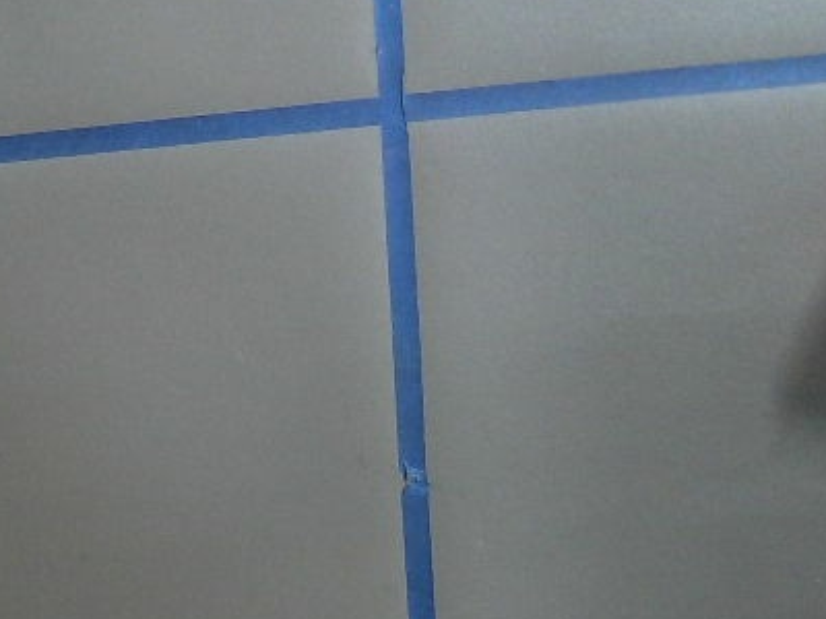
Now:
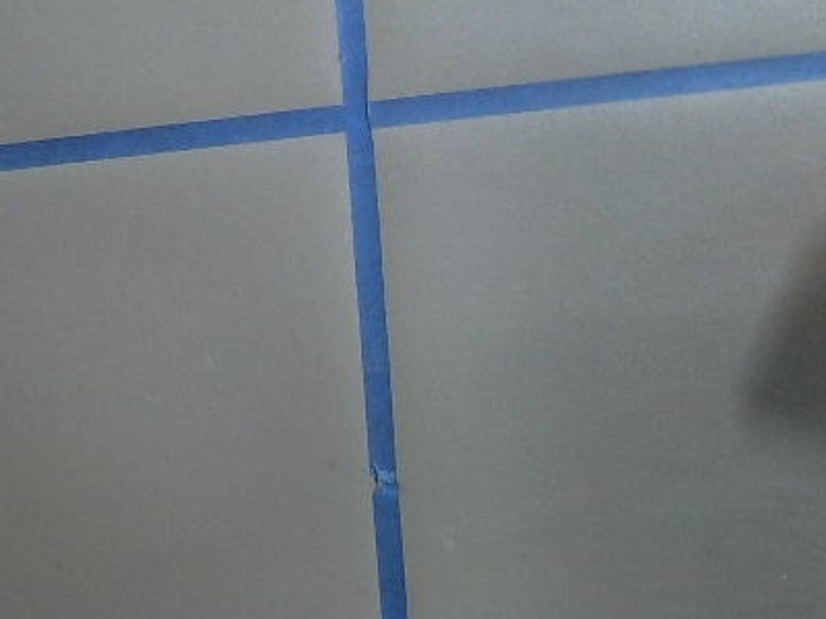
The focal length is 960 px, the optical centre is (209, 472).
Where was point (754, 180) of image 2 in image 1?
[793, 180]
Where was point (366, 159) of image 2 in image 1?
[401, 154]
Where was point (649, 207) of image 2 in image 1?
[686, 205]
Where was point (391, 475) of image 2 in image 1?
[421, 473]
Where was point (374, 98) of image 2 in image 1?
[410, 91]
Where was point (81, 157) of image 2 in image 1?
[112, 147]
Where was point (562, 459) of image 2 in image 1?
[594, 459]
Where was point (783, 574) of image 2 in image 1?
[815, 578]
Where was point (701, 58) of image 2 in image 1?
[741, 56]
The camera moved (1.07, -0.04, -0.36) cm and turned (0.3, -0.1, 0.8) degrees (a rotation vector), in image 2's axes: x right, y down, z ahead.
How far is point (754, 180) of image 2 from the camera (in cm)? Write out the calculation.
Match in image 1: (793, 180)
Lens distortion: small
With the camera's turn undone = (793, 180) rotated by (-0.3, 0.1, -0.8) degrees = (790, 177)
Parallax in x = 790 - 754 = 36 px
Pixels from centre = 790 - 209 = 581 px
Depth = (focal length × move right - pixels from centre × move ahead) / parallax = (960 × 1.07 - 581 × (-0.36)) / 36 = (1027.2 - (-209.16)) / 36 = 1236.36 / 36 = 34.3 cm
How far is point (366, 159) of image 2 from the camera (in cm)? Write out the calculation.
Match in image 1: (401, 154)
Lens distortion: small
With the camera's turn undone = (401, 154) rotated by (-0.3, 0.1, -0.8) degrees = (398, 157)
Parallax in x = 398 - 366 = 32 px
Pixels from centre = 398 - 209 = 189 px
Depth = (focal length × move right - pixels from centre × move ahead) / parallax = (960 × 1.07 - 189 × (-0.36)) / 32 = (1027.2 - (-68.04)) / 32 = 1095.24 / 32 = 34.2 cm
